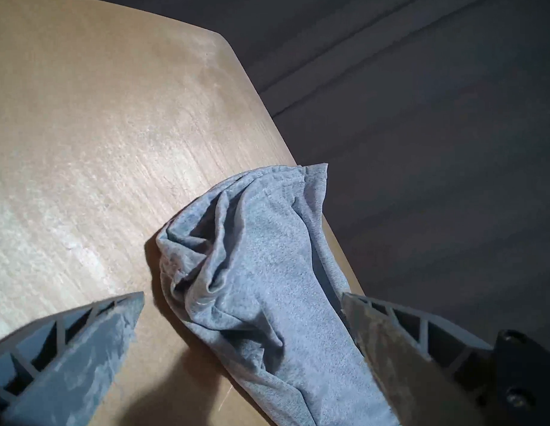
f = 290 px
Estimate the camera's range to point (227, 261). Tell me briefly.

12.9 cm or so.

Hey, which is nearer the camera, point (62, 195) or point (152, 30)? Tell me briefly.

Point (62, 195), by the look of it.

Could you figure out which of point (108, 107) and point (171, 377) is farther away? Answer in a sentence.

Point (108, 107) is further away.

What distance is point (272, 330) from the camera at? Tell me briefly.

Looks like 14.4 cm.

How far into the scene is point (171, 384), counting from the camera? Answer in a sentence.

I'd estimate 11.6 cm.

